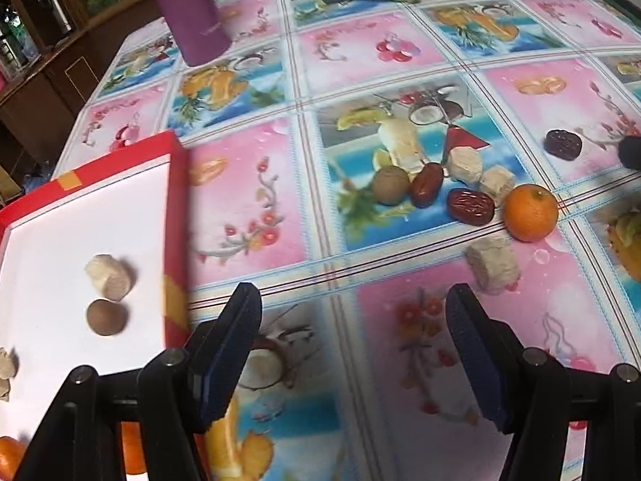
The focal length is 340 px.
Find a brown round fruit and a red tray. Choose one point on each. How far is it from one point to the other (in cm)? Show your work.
Brown round fruit: at (390, 184), depth ≈ 18.6 cm
Red tray: at (174, 212), depth ≈ 19.5 cm
Difference across the image ≈ 13.4 cm
Depth difference = 19.5 − 18.6 = 0.9 cm
Total distance = √(difference across the image² + depth difference²) = √(13.4² + 0.9²) = 13.4 cm
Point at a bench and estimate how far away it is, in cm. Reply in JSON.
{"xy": [606, 6], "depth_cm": 33.7}
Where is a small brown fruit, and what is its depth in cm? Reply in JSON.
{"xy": [107, 315], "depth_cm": 15.3}
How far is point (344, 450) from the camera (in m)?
0.124
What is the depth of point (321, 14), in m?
0.374
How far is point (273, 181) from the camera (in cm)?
22.3
